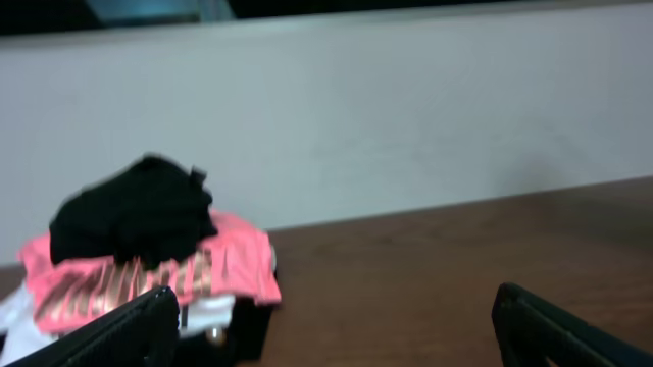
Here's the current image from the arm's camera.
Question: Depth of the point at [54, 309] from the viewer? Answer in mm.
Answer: 301 millimetres

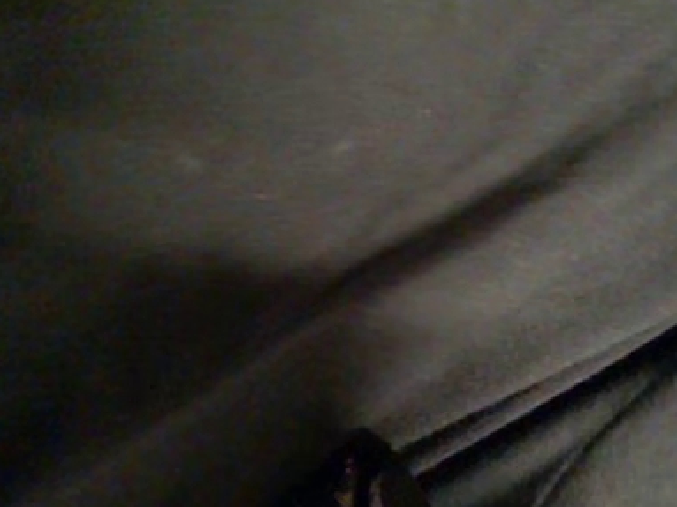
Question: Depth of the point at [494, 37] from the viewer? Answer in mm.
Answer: 122 millimetres

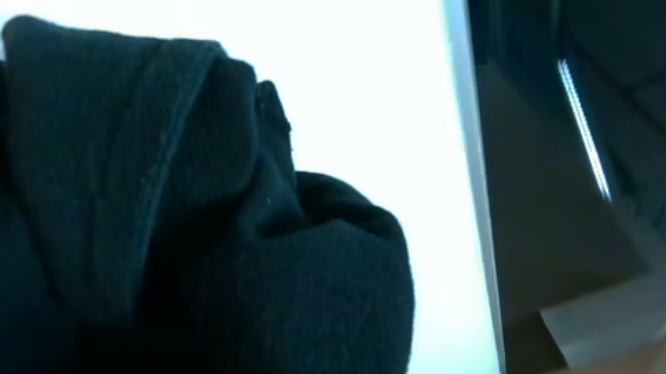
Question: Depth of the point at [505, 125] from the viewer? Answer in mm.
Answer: 409 millimetres

